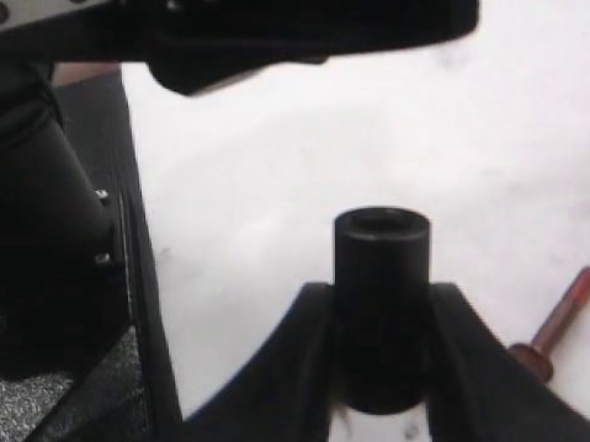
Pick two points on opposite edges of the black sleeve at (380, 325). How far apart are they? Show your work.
Actual size ≈ 3.6 cm
Endpoints: (379, 414), (382, 207)
Size in the image = sqrt((382 - 379)^2 + (414 - 207)^2) = 207 px
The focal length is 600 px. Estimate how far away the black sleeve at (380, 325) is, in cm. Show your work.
Distance from the camera = focal length * actual size / size in the image = 600 * 3.6 / 207 = 10.4 cm
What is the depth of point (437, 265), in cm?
31.9
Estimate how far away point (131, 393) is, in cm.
28.1
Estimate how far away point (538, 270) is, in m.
0.30
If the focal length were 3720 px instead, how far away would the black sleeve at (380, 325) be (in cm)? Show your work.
Distance from the camera = focal length * actual size / size in the image = 3720 * 3.6 / 207 = 64.7 cm
